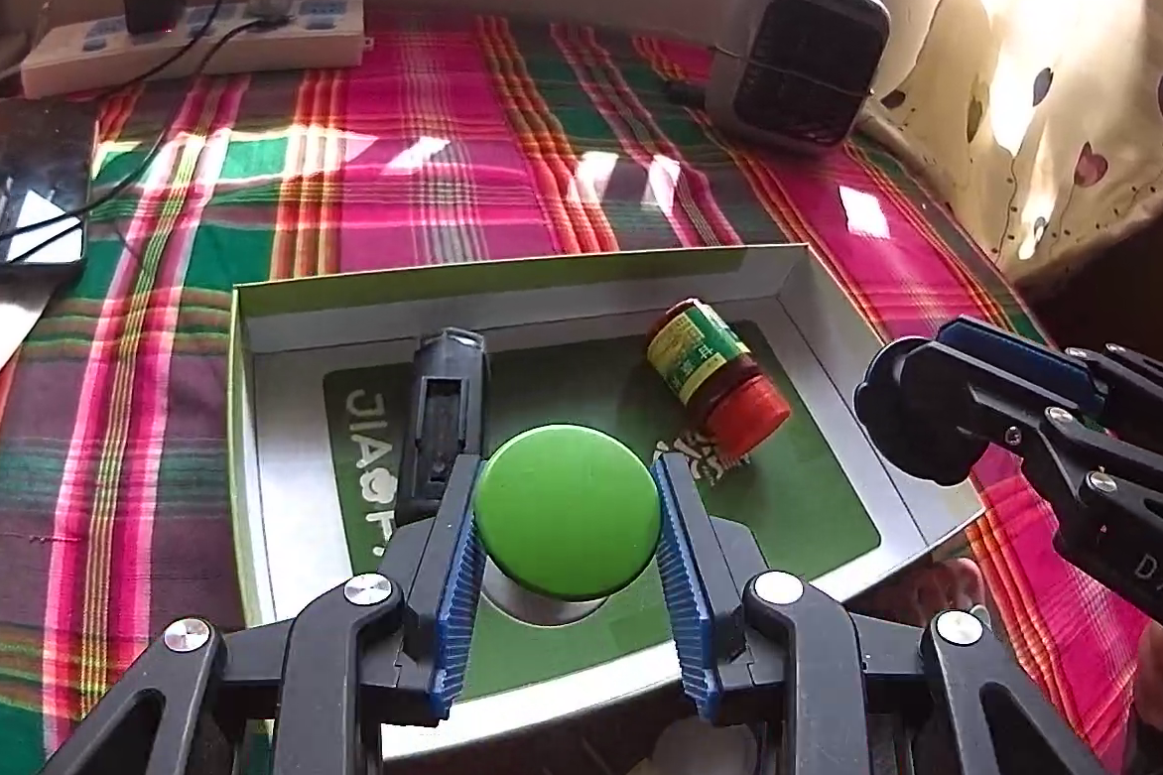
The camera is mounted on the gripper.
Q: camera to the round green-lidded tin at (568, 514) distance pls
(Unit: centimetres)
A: 10.1cm
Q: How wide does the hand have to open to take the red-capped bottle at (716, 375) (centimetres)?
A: 3.2cm
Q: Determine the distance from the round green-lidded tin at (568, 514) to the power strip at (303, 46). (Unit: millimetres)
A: 364mm
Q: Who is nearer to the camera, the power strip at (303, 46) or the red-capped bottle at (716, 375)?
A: the red-capped bottle
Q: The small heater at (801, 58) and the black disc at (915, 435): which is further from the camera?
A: the small heater
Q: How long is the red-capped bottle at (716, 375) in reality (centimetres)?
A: 5.8cm
